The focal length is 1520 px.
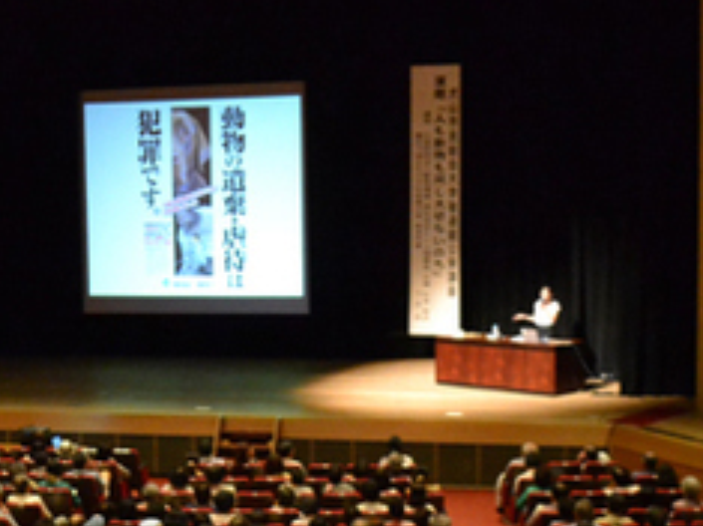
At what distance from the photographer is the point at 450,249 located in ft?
63.5

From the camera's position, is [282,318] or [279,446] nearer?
[279,446]

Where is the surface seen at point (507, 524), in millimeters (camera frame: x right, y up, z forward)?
(1402, -2384, 13954)

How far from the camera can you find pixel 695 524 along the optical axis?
11.0m

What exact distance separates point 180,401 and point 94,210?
13.5ft

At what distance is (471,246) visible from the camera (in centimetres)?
1926

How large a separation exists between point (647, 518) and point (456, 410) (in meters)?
6.06

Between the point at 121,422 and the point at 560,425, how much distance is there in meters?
4.73

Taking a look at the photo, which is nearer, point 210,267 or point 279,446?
point 279,446

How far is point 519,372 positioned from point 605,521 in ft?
24.8

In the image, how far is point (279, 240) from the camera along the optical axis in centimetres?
1960

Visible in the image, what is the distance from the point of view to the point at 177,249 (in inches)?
787

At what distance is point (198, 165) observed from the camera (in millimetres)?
20006

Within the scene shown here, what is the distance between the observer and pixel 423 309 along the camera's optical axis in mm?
19618

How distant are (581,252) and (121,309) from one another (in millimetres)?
6186

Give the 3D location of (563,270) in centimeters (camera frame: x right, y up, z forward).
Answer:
(250, -11, 1860)

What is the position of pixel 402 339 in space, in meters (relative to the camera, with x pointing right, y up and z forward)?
(0.67, -1.04, 20.79)

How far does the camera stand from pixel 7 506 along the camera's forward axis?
447 inches

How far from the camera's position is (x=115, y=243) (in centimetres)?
2021

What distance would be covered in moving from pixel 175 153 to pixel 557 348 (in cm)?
592
